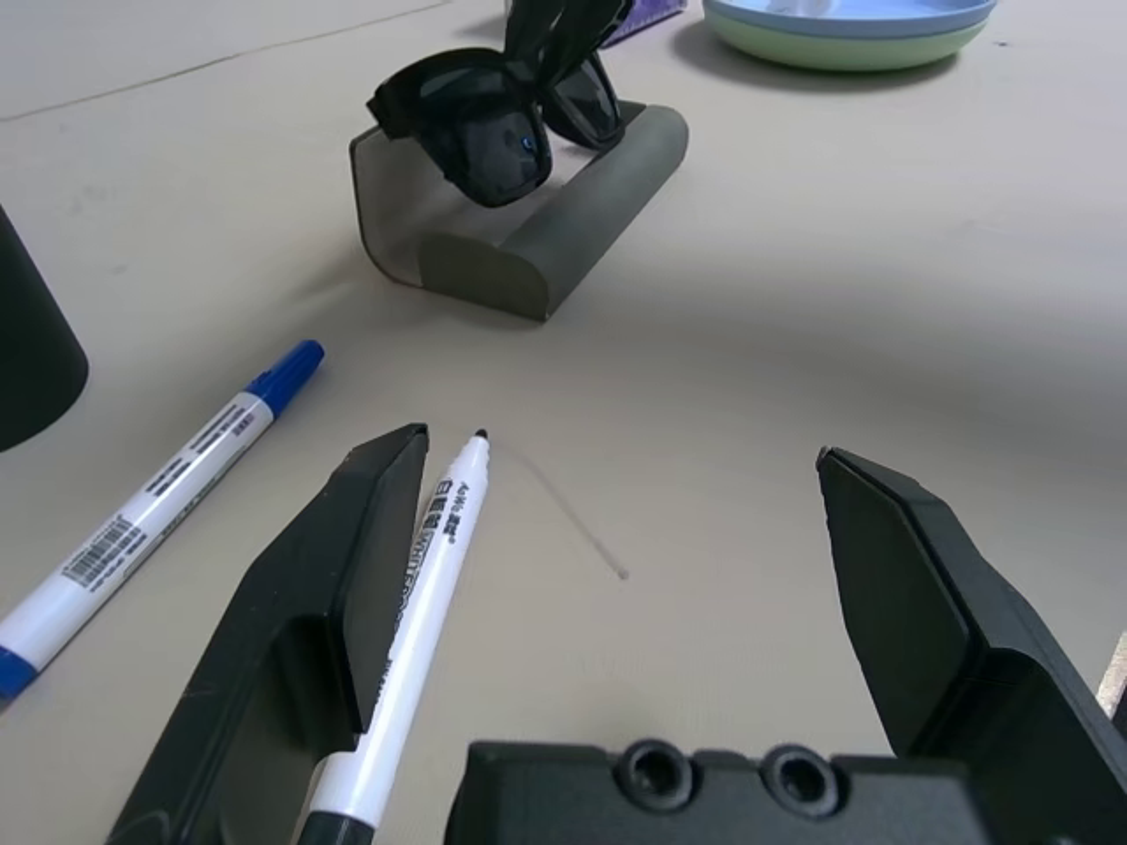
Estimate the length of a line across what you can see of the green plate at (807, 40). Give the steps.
Real size ≈ 15.0 cm
Edge pixels: (719, 36), (960, 49)
Size in pixels = sqrt((960 - 719)^2 + (49 - 36)^2) = 241 px
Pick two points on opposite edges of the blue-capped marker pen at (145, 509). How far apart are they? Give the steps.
Real size ≈ 1.4 cm
Edge pixels: (132, 497), (169, 532)
Size in pixels = sqrt((169 - 132)^2 + (532 - 497)^2) = 51 px
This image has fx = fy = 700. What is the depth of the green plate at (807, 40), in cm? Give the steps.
Distance = focal length * real size / size in pixels = 700 * 15.0 / 241 = 43.6 cm
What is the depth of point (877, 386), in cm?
22.6
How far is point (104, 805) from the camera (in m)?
0.14
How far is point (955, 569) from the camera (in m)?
0.08
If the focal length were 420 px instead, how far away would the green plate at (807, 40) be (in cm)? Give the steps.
Distance = focal length * real size / size in pixels = 420 * 15.0 / 241 = 26.1 cm
